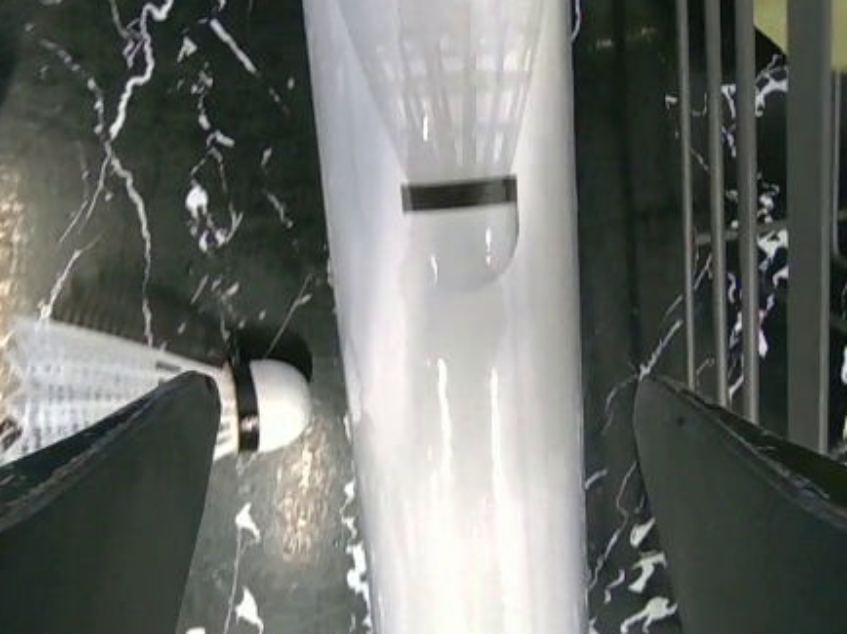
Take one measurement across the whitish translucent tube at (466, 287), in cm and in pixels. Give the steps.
Actual size ≈ 5.9 cm
Edges: (336, 291), (576, 284)
Size in pixels = √((576 − 336)² + (291 − 284)²) = 240 px
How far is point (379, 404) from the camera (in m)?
0.190
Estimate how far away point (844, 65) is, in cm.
19.9
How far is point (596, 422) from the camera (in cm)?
26.1
